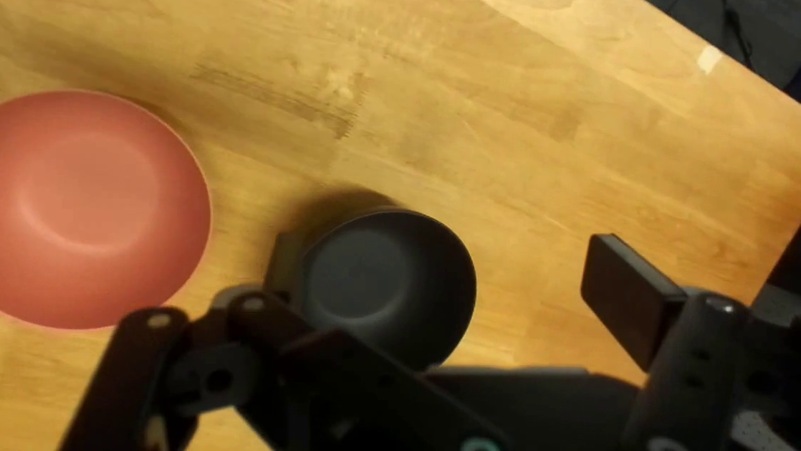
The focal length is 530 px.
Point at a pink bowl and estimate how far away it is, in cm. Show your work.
Position in the image: (74, 207)
Opposite edges: (70, 91), (70, 329)
Size in the image = 329 - 91 = 238 px
Actual size ≈ 16.6 cm
Distance = focal length * actual size / size in the image = 530 * 16.6 / 238 = 37.0 cm
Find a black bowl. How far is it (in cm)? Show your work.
Position in the image: (378, 272)
Opposite edges: (312, 244), (471, 315)
Size in the image = sqrt((471 - 312)^2 + (315 - 244)^2) = 174 px
Actual size ≈ 15.4 cm
Distance = focal length * actual size / size in the image = 530 * 15.4 / 174 = 46.9 cm
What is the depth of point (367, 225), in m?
0.459
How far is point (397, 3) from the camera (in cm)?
42.4
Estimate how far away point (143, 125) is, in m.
0.368
